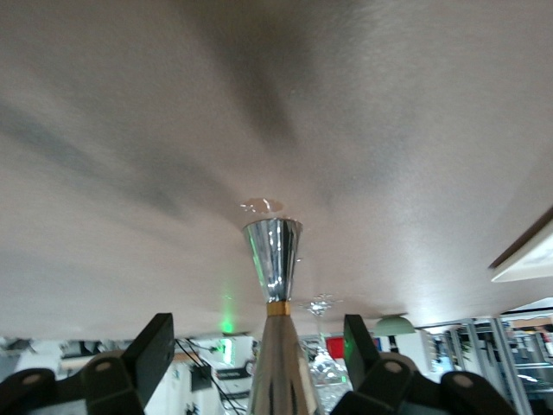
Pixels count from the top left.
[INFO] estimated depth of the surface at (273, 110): 11.4 cm
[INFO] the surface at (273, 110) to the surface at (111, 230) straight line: 14.1 cm
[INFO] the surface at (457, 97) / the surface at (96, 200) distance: 16.2 cm
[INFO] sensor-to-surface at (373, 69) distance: 10.1 cm
